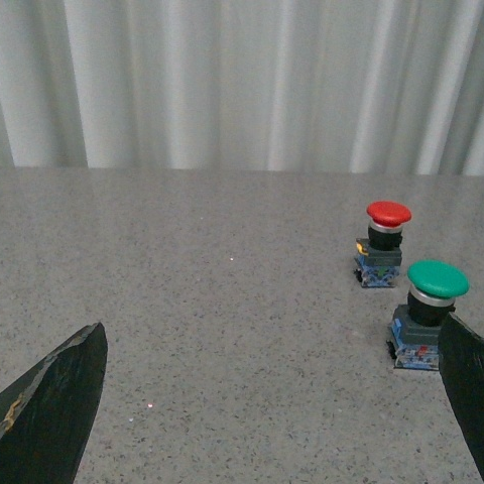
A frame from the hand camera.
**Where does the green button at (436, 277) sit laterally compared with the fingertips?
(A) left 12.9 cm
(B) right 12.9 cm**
(B) right 12.9 cm

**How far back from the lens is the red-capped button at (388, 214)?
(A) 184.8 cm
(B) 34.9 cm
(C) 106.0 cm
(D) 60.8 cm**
(B) 34.9 cm

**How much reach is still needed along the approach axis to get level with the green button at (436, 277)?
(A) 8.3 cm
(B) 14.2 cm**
(B) 14.2 cm

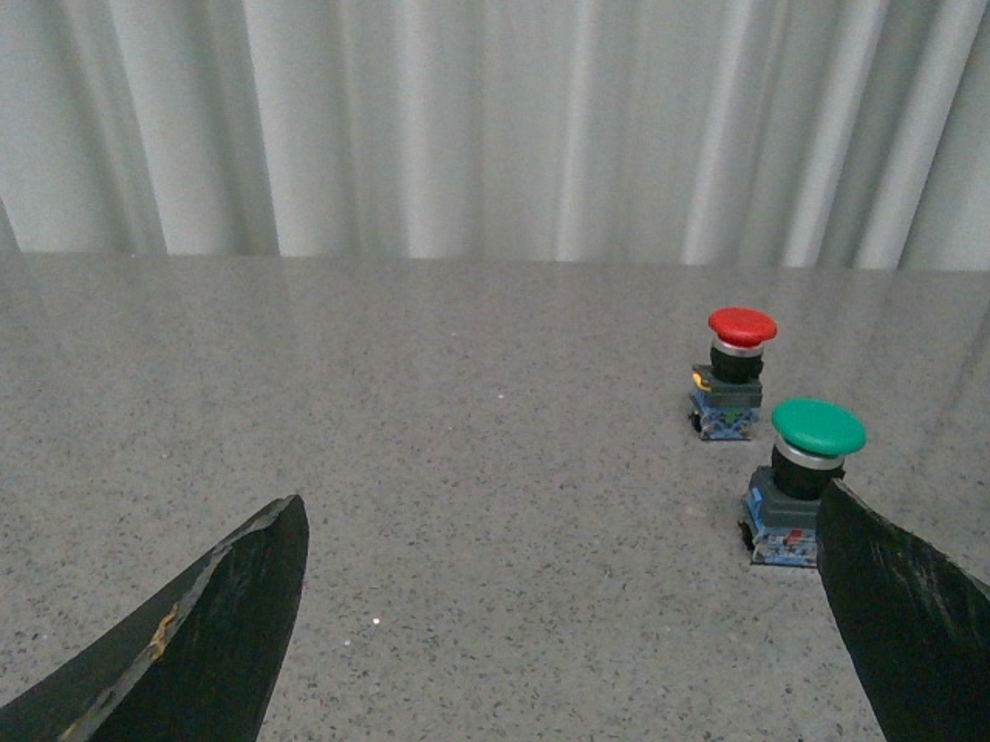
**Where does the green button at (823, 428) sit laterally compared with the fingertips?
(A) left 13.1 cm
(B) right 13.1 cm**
(B) right 13.1 cm

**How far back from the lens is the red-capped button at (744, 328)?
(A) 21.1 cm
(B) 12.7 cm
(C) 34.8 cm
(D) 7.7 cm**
(C) 34.8 cm

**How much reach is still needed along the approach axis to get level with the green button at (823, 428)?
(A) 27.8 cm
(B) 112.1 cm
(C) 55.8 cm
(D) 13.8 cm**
(D) 13.8 cm

